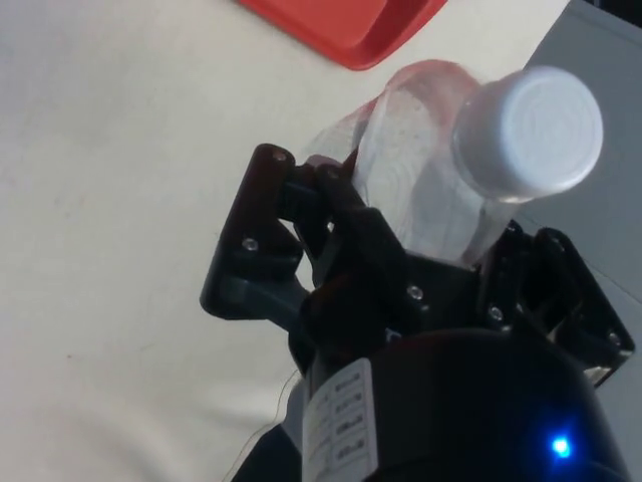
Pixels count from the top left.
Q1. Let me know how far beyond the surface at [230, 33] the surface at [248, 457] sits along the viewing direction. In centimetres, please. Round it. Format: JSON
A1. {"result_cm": 44}

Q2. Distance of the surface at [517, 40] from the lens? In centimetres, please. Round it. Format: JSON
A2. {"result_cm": 64}

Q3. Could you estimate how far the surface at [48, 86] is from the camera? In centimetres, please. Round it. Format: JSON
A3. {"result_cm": 37}

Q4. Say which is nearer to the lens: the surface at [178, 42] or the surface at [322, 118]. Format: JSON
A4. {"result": "surface at [178, 42]"}

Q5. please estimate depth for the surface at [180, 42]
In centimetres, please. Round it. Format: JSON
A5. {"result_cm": 41}

